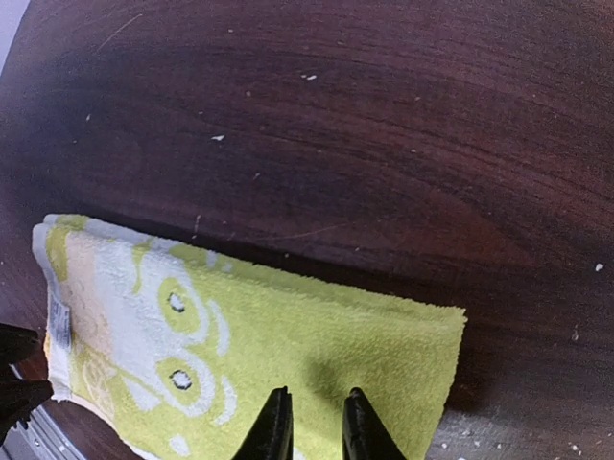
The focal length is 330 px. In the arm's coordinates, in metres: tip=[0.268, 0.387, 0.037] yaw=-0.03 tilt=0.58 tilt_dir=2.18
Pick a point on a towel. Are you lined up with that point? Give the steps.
Towel: pixel (174, 337)
Going straight down, the gripper lands at: (326, 391)
Error right in the image ≈ -0.067 m
Error up in the image ≈ 0.011 m
Image right, in the arm's axes = (cos(yaw), sin(yaw)) = (cos(-0.03), sin(-0.03)) = (1.000, -0.030)
Image up, in the arm's axes = (-sin(yaw), cos(yaw)) = (0.030, 1.000)
Move = error right * image right + error up * image up = -0.067 * (1.000, -0.030) + 0.011 * (0.030, 1.000) = (-0.067, 0.013) m
New position = tip + move = (0.268, 0.387) + (-0.067, 0.013) = (0.201, 0.400) m
Length of the move = sqrt((-0.067)^2 + 0.013^2) = 0.068 m
Lined up (within 0.02 m)? 0.068 >= 0.02, so no
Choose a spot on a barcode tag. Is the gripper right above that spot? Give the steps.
Barcode tag: pixel (59, 313)
Going straight down, the gripper lands at: (326, 391)
Error right in the image ≈ -0.177 m
Error up in the image ≈ 0.006 m
Image right, in the arm's axes = (cos(yaw), sin(yaw)) = (cos(-0.03), sin(-0.03)) = (1.000, -0.030)
Image up, in the arm's axes = (-sin(yaw), cos(yaw)) = (0.030, 1.000)
Move = error right * image right + error up * image up = -0.177 * (1.000, -0.030) + 0.006 * (0.030, 1.000) = (-0.177, 0.011) m
New position = tip + move = (0.268, 0.387) + (-0.177, 0.011) = (0.091, 0.398) m
Length of the move = sqrt((-0.177)^2 + 0.011^2) = 0.177 m
Lined up (within 0.02 m)? 0.177 >= 0.02, so no
